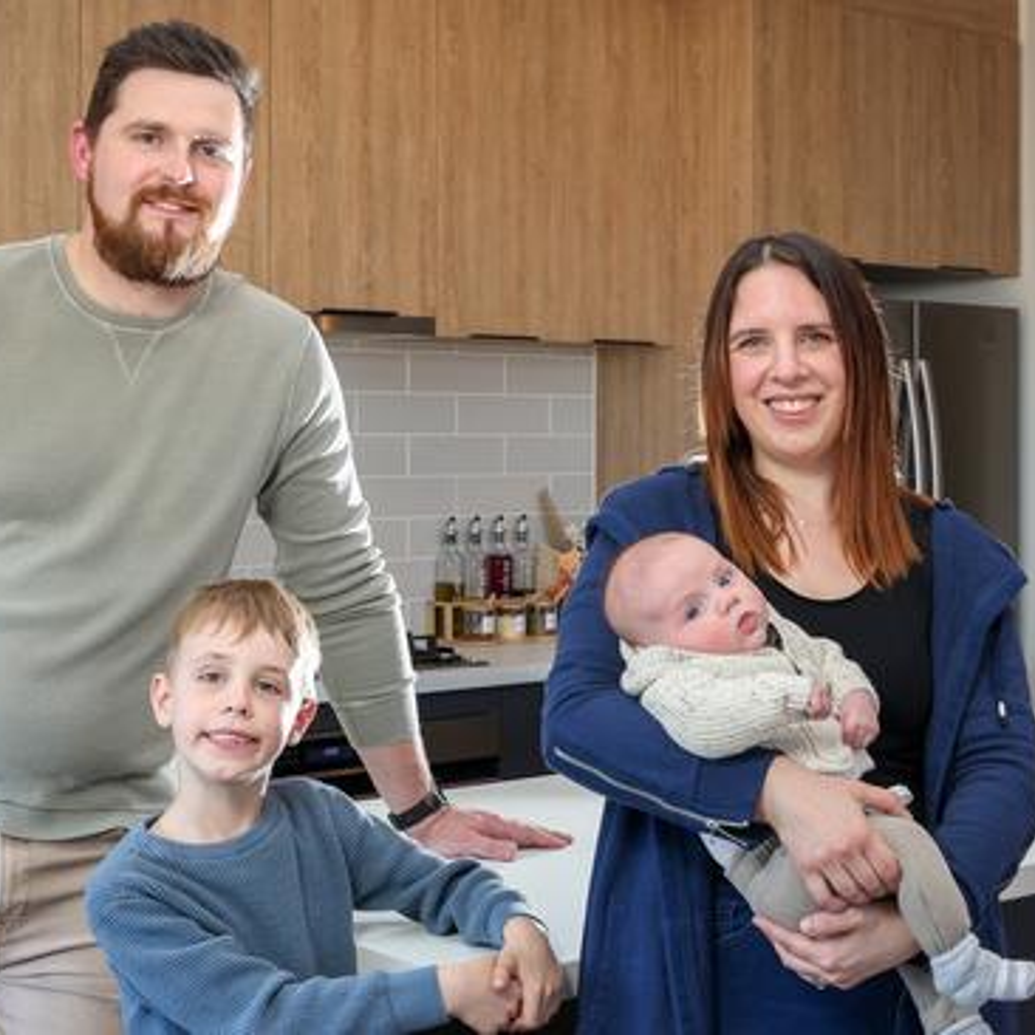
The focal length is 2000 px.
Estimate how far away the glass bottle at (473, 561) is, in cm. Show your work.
Endpoints: (473, 515), (473, 598)
Physical span ≈ 20.8 cm
Span in pixels = 598 - 515 = 83 px
Distance = focal length * physical span / span in pixels = 2000 * 20.8 / 83 = 501.2 cm
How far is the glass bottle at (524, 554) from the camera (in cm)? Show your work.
Endpoints: (523, 514), (524, 594)
Physical span ≈ 20.4 cm
Span in pixels = sqrt((524 - 523)^2 + (594 - 514)^2) = 80 px
Distance = focal length * physical span / span in pixels = 2000 * 20.4 / 80 = 510.0 cm
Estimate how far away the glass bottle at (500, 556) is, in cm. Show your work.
Endpoints: (494, 516), (501, 597)
Physical span ≈ 20.0 cm
Span in pixels = sqrt((501 - 494)^2 + (597 - 516)^2) = 81 px
Distance = focal length * physical span / span in pixels = 2000 * 20.0 / 81 = 493.8 cm
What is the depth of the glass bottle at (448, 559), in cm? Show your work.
Endpoints: (448, 516), (448, 602)
Physical span ≈ 21.3 cm
Span in pixels = 602 - 516 = 86 px
Distance = focal length * physical span / span in pixels = 2000 * 21.3 / 86 = 495.3 cm
